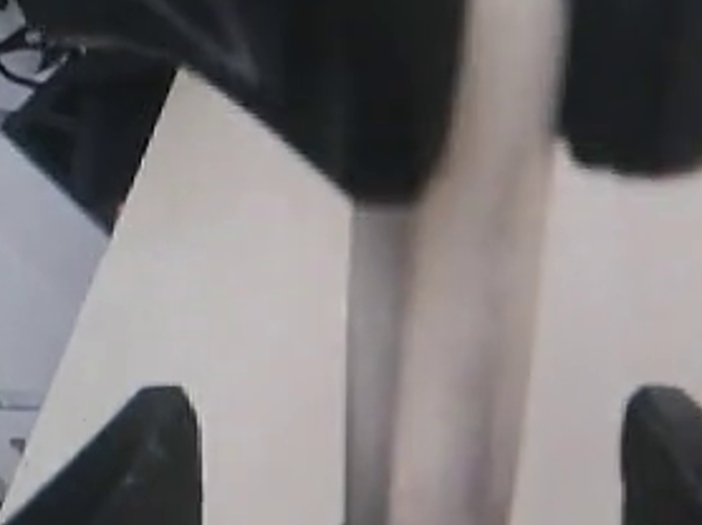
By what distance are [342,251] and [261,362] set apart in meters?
0.091

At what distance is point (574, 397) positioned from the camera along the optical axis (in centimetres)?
54.2

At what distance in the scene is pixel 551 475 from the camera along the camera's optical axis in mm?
512

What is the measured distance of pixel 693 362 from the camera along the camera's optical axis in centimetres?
53.0

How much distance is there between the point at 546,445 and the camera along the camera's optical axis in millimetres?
527

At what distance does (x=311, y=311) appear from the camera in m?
0.680

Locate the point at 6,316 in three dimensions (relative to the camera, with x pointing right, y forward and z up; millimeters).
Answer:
(-378, 1407, -57)

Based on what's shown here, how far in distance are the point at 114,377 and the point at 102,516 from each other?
2.063 ft

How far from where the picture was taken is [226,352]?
68.3 centimetres

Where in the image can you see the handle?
(483, 233)

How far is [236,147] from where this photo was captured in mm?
899

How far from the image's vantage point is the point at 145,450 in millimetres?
102

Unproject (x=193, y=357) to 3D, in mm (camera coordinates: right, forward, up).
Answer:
(-86, 692, -51)
